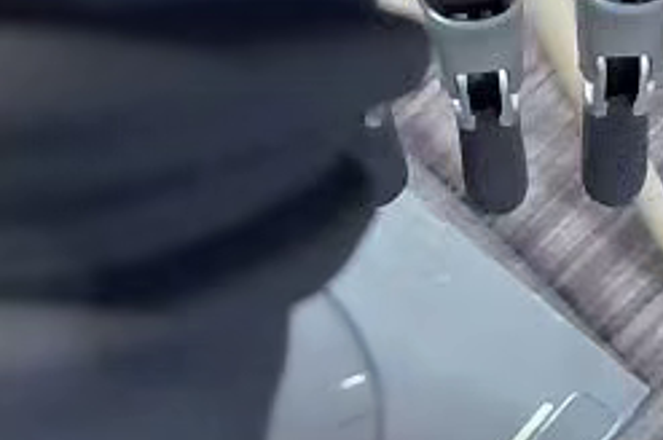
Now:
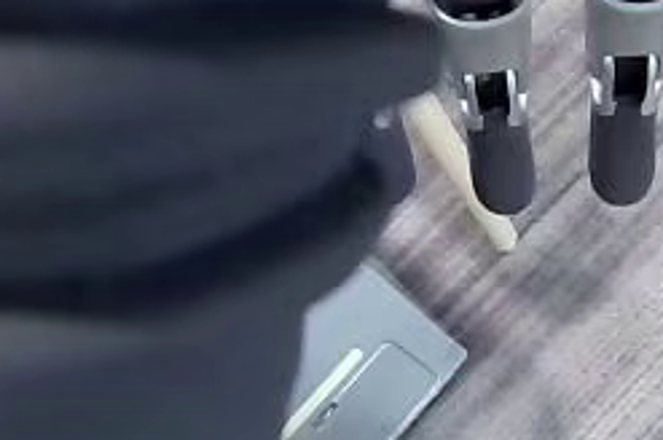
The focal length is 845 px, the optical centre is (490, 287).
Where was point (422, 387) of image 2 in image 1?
[603, 427]
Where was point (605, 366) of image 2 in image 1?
out of view
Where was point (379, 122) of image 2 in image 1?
on the gripper
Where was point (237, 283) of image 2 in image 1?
on the gripper
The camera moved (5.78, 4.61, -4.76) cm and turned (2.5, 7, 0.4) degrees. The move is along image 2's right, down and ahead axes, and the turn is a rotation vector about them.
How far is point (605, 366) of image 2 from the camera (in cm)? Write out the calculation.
In image 1: out of view, so can't triangulate
Estimated depth ≈ 62.2 cm
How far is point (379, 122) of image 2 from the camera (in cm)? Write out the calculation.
In image 1: it moves with the camera, so can't triangulate
Estimated depth ≈ 7.3 cm
